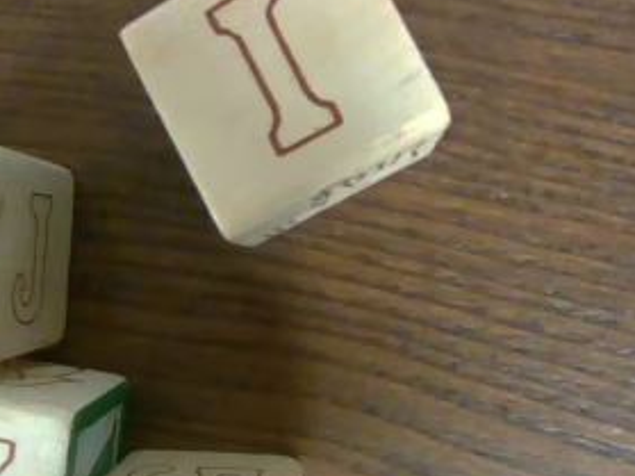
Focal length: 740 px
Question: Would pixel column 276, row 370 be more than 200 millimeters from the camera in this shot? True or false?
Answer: false

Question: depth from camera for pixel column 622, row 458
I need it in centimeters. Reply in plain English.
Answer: Pixel column 622, row 458 appears at a camera distance of 12.0 centimeters.

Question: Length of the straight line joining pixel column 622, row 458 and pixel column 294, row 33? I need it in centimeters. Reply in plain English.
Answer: The Euclidean distance from pixel column 622, row 458 to pixel column 294, row 33 measures 8.2 centimeters.

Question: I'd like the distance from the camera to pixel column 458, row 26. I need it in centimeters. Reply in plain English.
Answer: From the lens, pixel column 458, row 26 is about 12.2 centimeters away.

